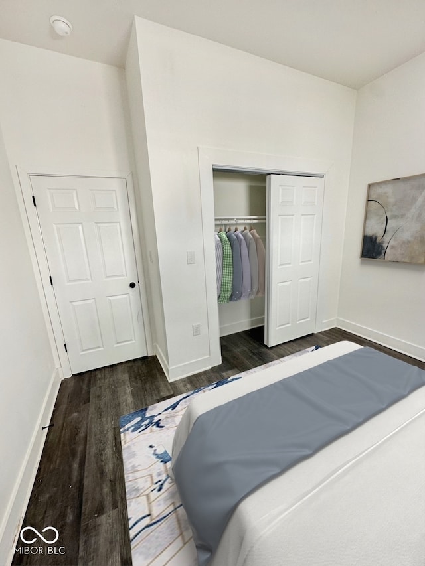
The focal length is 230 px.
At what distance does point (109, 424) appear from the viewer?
67.6 inches

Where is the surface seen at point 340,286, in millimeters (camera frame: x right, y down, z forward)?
(1752, 46, 3094)

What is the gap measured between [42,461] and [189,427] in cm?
114

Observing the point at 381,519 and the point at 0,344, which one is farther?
the point at 0,344

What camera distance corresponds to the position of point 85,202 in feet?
6.93

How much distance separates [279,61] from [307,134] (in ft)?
2.25

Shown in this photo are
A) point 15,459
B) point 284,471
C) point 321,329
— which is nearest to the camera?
point 284,471

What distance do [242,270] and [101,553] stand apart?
2.21 meters

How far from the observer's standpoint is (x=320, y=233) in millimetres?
2732

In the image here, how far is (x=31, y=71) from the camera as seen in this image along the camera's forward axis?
1795mm

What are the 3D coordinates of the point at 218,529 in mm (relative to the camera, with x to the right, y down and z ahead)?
(18, 800, 731)

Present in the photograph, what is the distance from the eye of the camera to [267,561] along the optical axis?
1.92 feet

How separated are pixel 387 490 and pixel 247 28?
2.79 m

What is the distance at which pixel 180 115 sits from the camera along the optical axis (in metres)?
1.81

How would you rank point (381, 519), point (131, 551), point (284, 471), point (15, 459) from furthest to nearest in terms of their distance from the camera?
point (15, 459)
point (131, 551)
point (284, 471)
point (381, 519)

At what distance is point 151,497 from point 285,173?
9.26 ft

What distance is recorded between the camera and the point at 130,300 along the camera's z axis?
2.45 m

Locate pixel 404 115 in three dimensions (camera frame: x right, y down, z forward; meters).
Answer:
(1.91, -1.67, 2.24)

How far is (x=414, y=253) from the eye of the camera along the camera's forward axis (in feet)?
7.41

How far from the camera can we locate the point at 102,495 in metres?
1.24

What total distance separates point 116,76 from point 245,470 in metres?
2.98

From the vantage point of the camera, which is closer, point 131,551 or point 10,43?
point 131,551
